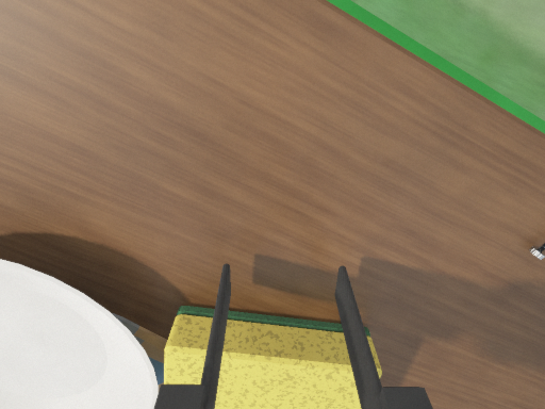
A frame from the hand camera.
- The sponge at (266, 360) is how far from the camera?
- 17.2 cm
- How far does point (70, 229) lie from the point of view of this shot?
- 17.5 cm
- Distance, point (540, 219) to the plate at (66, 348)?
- 27.7 cm
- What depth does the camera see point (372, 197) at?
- 16.7 cm
